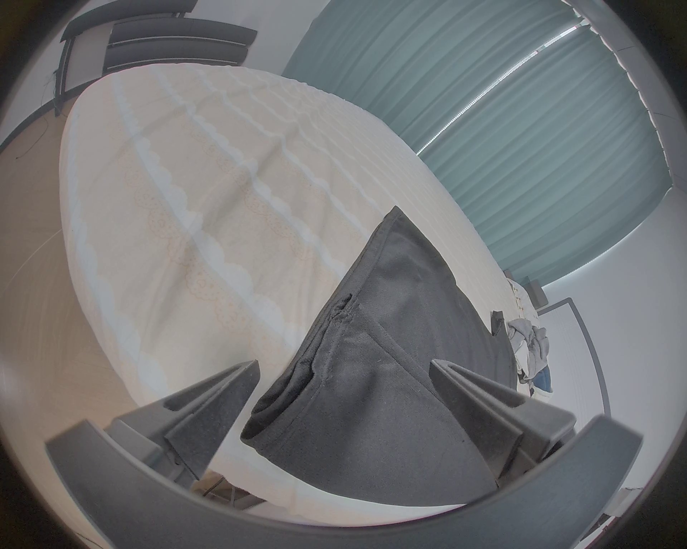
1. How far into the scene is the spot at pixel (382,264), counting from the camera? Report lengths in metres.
0.206 m
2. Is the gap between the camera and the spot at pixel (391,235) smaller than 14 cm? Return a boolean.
false
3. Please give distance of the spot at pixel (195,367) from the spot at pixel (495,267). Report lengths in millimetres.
1274 mm
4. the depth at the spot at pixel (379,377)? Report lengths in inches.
5.3 in
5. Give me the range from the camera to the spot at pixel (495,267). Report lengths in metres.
0.895 m
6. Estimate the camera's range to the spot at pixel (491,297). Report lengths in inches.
20.1 in
